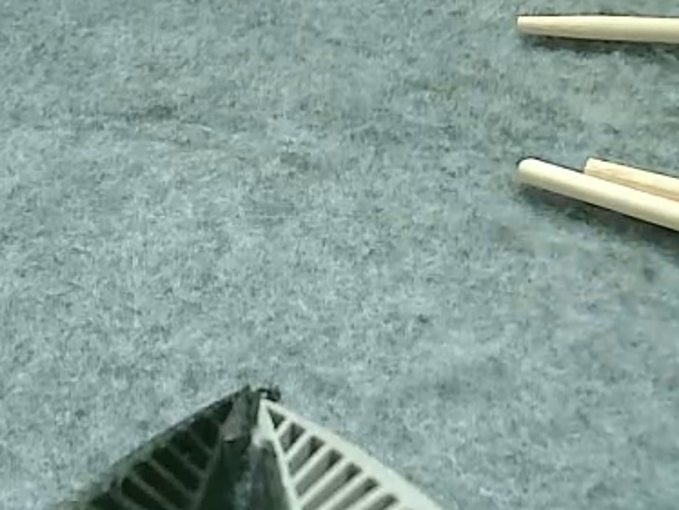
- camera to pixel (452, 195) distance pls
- 8 inches
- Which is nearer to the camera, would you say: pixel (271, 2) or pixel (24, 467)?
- pixel (24, 467)
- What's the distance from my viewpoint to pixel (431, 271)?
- 7 inches
